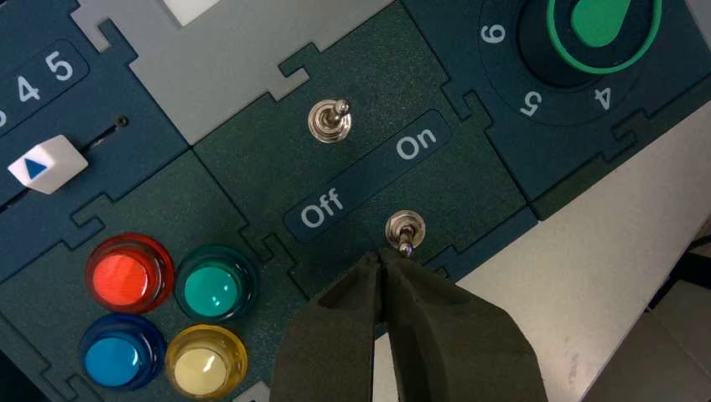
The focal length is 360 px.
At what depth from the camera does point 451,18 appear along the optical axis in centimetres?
14.3

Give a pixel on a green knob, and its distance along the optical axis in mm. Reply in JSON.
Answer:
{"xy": [599, 24], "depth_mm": 126}

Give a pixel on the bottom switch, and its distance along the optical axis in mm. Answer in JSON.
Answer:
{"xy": [404, 230], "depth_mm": 151}

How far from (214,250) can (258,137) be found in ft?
0.158

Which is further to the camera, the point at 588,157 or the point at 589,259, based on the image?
the point at 589,259

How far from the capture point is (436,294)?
3.74 inches

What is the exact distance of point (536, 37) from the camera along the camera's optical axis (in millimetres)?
134

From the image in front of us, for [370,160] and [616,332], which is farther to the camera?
[616,332]

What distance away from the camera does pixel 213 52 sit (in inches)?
5.40

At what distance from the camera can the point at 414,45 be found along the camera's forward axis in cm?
14.3

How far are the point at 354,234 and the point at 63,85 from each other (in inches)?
4.85

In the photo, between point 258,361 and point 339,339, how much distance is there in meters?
0.096

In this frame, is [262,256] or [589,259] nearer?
[262,256]

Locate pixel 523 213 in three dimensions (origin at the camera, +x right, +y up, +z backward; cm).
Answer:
(7.2, -0.5, -15.5)

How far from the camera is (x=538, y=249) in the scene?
24.9cm

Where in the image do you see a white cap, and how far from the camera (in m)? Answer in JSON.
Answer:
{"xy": [45, 162], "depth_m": 0.122}

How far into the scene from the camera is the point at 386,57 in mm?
142

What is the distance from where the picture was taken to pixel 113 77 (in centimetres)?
13.5

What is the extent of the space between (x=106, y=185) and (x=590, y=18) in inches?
7.41

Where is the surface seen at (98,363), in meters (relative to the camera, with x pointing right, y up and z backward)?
(-0.099, -0.063, -0.139)
